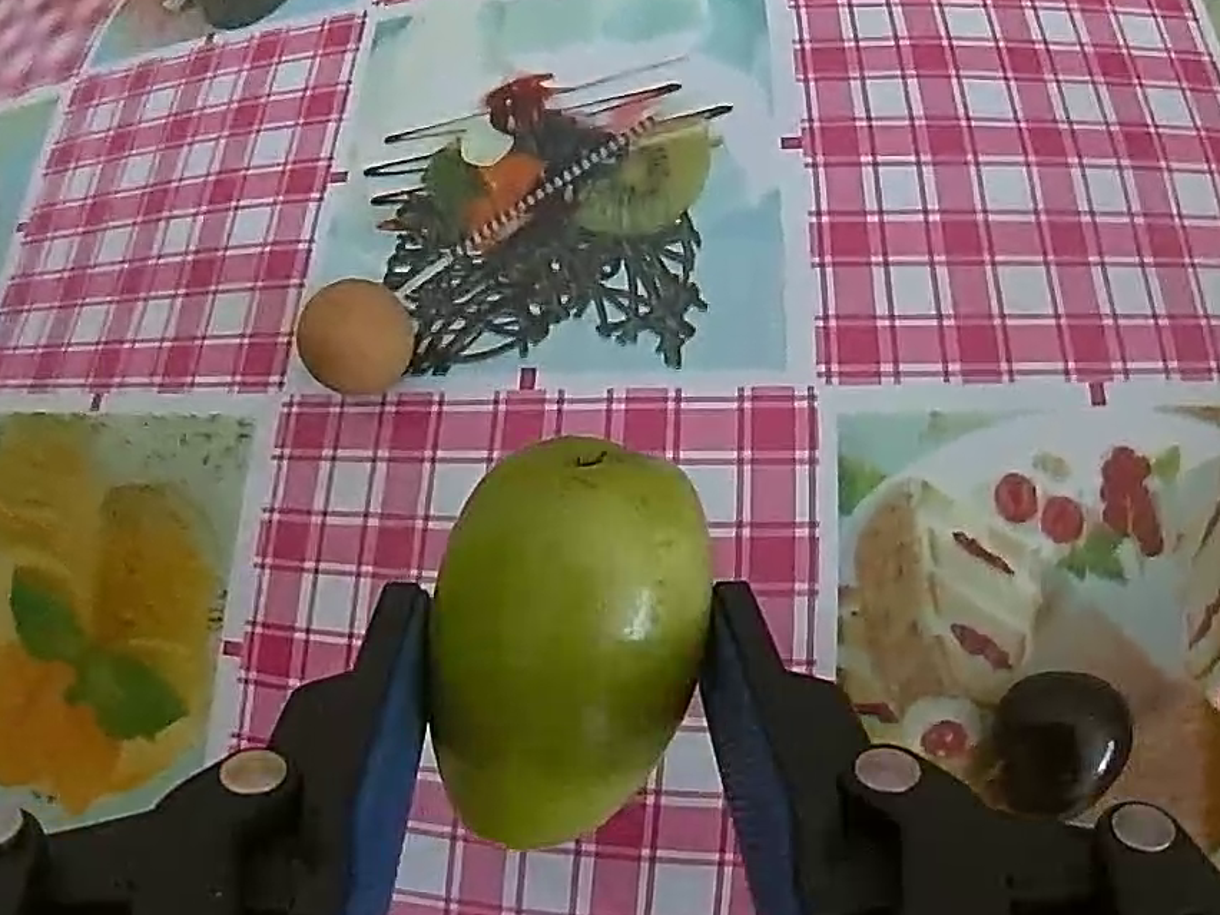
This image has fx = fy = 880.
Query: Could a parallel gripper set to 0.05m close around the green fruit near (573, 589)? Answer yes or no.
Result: Yes.
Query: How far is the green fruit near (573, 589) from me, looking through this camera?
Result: About 98mm from the camera.
